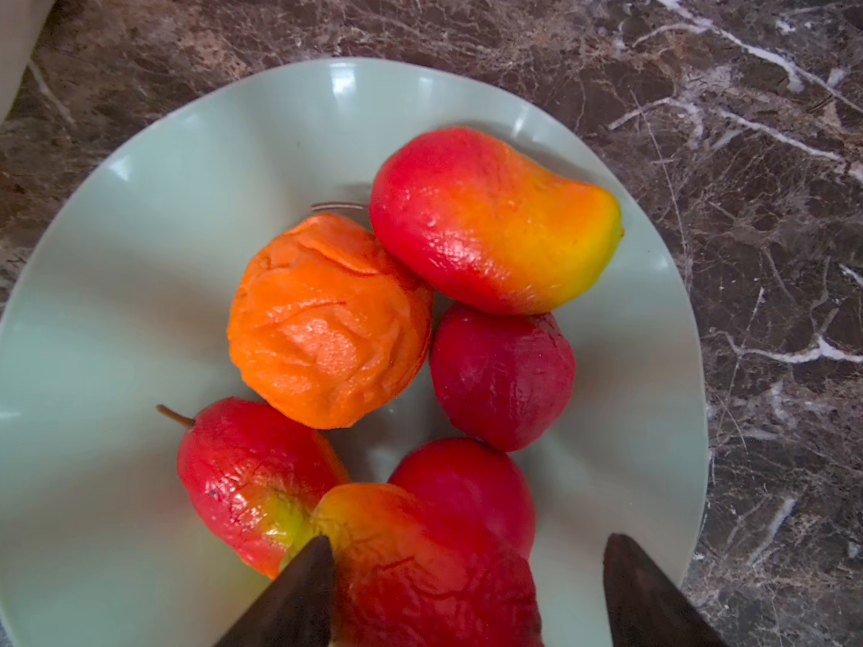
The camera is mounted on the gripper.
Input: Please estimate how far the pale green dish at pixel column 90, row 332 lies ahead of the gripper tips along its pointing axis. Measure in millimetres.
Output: Along the gripper's pointing direction, the pale green dish at pixel column 90, row 332 lies ahead of the fingertips by 48 millimetres.
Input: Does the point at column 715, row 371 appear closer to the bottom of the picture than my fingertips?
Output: No.
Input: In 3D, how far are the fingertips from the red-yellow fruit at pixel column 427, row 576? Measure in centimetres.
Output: The distance separating the red-yellow fruit at pixel column 427, row 576 from the fingertips is 1.4 centimetres.
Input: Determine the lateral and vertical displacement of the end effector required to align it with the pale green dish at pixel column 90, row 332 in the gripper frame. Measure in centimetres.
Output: In the tool frame, pointing the fingers straight at the pale green dish at pixel column 90, row 332 calls for a shift of 12.1 centimetres to the left and 3.1 centimetres up.
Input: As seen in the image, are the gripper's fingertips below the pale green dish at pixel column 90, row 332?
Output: Yes.
